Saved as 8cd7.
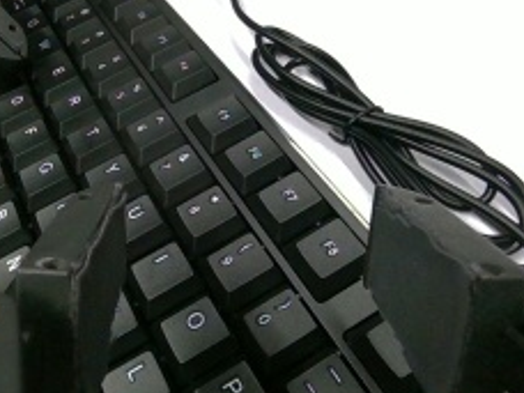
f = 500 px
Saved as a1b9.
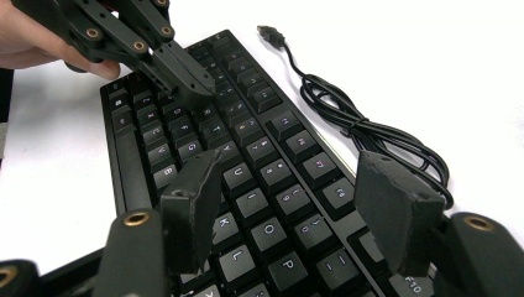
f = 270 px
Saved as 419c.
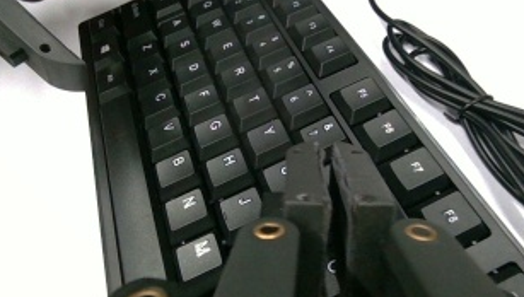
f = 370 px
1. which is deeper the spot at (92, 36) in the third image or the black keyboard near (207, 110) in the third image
The spot at (92, 36) in the third image.
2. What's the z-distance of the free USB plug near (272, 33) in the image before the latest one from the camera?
~252 millimetres.
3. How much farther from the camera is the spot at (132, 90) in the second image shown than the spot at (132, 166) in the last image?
64 millimetres.
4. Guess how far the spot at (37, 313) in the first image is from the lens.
~66 millimetres.
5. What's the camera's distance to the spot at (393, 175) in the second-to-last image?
~76 millimetres.
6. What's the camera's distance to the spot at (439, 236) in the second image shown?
~61 millimetres.
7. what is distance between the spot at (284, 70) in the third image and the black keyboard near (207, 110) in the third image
~37 millimetres.
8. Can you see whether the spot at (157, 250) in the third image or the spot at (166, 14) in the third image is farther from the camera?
The spot at (166, 14) in the third image.
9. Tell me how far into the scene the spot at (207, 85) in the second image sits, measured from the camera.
~170 millimetres.
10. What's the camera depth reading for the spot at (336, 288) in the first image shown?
~132 millimetres.
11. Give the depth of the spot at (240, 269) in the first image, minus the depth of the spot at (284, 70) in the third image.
-30 millimetres.
